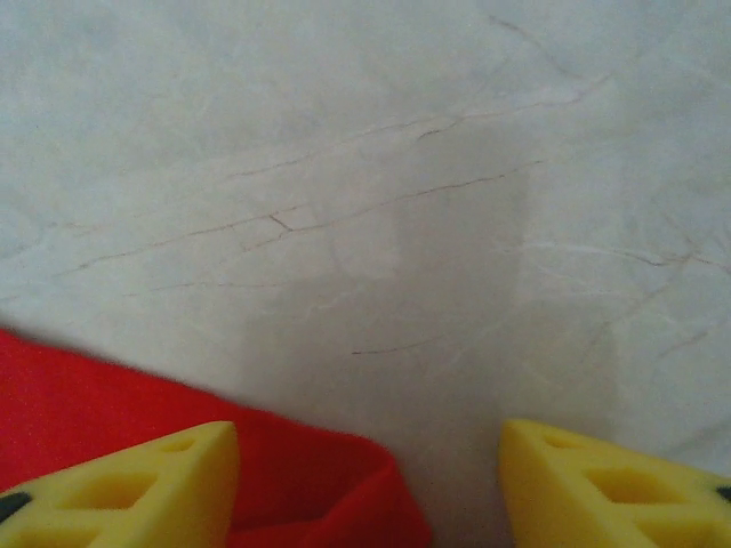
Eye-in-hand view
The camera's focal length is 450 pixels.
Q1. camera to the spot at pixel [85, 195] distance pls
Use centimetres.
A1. Close to 9.8cm.

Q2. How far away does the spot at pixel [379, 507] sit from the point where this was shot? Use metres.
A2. Somewhere near 0.096m.

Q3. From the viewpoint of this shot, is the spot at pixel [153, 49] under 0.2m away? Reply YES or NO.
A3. YES

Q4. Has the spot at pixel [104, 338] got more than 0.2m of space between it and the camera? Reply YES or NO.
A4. NO

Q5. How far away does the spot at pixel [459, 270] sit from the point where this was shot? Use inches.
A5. Close to 3.4in.

